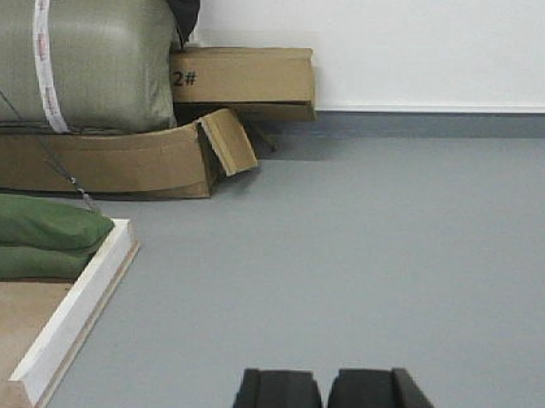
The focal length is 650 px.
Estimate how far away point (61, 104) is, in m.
1.93
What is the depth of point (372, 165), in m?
2.34
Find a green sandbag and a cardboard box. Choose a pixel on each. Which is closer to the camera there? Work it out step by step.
Green sandbag: at (112, 29), depth ≈ 192.5 cm
Cardboard box: at (265, 83), depth ≈ 218.6 cm
Comparison: 192.5 < 218.6
Answer: green sandbag
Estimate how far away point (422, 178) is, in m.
2.24
